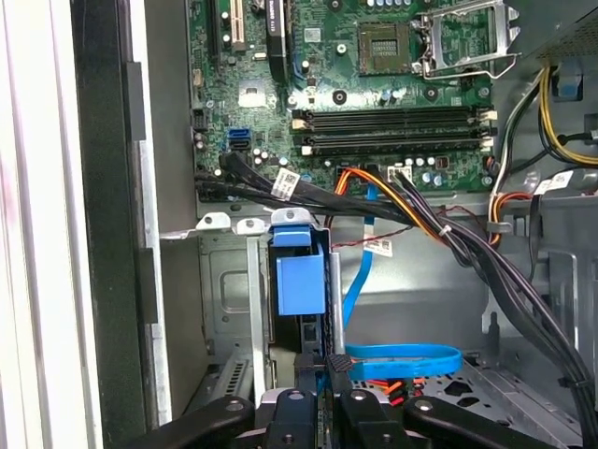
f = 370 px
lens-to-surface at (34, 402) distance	0.327 m
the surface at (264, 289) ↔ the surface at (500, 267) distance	0.152 m
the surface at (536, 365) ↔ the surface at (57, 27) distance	0.469 m
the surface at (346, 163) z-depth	0.281 m
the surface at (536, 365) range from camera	0.265 m
